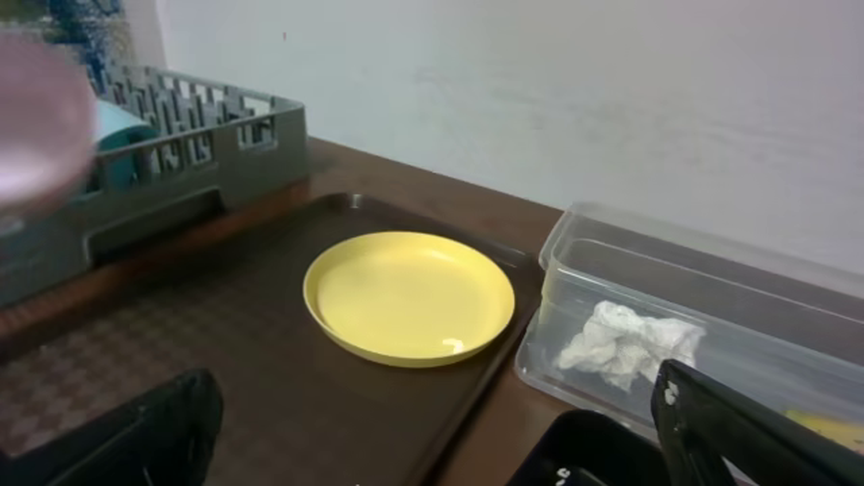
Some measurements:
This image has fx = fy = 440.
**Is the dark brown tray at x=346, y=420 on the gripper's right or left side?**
left

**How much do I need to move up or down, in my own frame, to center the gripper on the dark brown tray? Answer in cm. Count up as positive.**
-15

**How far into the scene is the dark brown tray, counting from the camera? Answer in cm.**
29

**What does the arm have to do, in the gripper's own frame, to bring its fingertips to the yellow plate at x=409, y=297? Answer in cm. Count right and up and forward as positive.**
[-2, -14, 27]

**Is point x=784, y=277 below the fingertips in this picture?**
no

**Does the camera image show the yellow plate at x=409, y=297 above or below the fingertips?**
above

